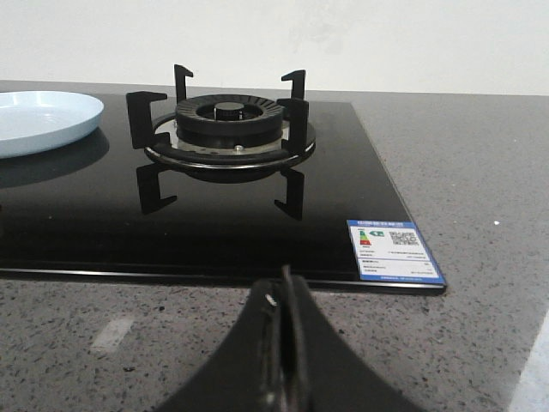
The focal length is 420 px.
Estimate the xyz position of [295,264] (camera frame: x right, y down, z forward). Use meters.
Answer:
(0.014, 0.040, 0.247)

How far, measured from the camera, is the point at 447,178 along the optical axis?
15.14 inches

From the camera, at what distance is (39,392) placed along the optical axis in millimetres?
175

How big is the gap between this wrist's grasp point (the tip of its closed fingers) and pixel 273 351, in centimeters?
3.5

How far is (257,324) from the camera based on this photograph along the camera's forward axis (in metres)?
0.09

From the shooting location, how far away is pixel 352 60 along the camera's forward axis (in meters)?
0.68

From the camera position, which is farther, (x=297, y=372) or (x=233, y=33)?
(x=233, y=33)

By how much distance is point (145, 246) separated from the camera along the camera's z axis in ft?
0.86

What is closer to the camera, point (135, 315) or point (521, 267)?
point (135, 315)

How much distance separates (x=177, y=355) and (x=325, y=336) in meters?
0.13

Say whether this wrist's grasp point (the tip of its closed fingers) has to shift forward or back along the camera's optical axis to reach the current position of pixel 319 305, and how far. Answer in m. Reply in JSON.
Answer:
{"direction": "forward", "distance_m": 0.108}

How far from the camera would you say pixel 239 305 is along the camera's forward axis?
22.4 cm

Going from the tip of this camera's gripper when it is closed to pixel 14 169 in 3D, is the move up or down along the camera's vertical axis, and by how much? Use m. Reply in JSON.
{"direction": "up", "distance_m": 0.054}

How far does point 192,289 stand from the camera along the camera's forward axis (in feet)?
0.77

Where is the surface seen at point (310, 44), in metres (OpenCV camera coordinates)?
(0.062, -0.240, 0.670)

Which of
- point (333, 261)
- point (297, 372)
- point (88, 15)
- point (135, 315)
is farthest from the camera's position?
point (88, 15)

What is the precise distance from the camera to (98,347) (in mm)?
197

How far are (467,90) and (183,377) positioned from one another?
2.223ft

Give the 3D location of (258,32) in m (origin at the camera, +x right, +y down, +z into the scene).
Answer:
(-0.021, -0.256, 0.664)

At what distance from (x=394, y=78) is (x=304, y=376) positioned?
68.9 centimetres

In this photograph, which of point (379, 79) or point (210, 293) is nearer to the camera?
point (210, 293)

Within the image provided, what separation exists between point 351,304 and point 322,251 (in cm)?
4.2

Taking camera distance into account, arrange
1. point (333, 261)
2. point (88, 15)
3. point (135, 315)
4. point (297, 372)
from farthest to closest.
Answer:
point (88, 15)
point (333, 261)
point (135, 315)
point (297, 372)

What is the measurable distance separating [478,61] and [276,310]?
0.71 metres

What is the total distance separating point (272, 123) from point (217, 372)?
13.79 inches

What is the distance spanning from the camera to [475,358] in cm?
19.8

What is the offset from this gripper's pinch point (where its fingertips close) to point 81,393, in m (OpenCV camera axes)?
(-0.082, 0.049, 0.059)
